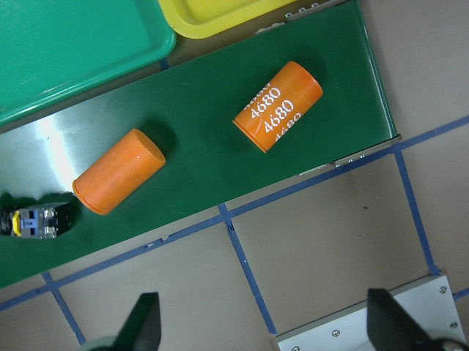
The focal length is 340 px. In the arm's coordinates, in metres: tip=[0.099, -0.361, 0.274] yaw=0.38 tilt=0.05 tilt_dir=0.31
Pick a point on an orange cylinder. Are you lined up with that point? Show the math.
Orange cylinder: at (134, 159)
Spot straight below the gripper: (235, 196)
Error right in the picture ≈ -0.099 m
Error up in the picture ≈ 0.058 m
Picture right, in the arm's axes = (cos(yaw), sin(yaw)) = (cos(0.38), sin(0.38)) = (0.929, 0.371)
Picture up, in the arm's axes = (-sin(yaw), cos(yaw)) = (-0.371, 0.929)
Move = error right × picture right + error up × picture up = -0.099 × (0.929, 0.371) + 0.058 × (-0.371, 0.929) = (-0.113, 0.017) m
Target = tip + move = (0.099, -0.361) + (-0.113, 0.017) = (-0.014, -0.344) m
Distance to move = √((-0.113)² + 0.017²) = 0.114 m
Lined up (within 0.02 m)? 0.114 ≥ 0.02, so no
